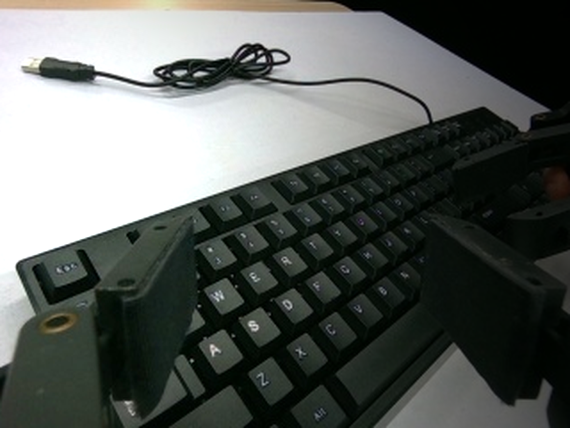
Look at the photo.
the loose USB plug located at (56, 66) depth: 10.4 inches
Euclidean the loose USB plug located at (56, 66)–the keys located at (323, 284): 9.4 inches
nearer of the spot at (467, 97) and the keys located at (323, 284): the keys located at (323, 284)
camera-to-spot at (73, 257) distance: 5.9 inches
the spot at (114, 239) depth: 6.5 inches
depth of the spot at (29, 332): 2.4 inches
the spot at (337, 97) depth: 14.6 inches
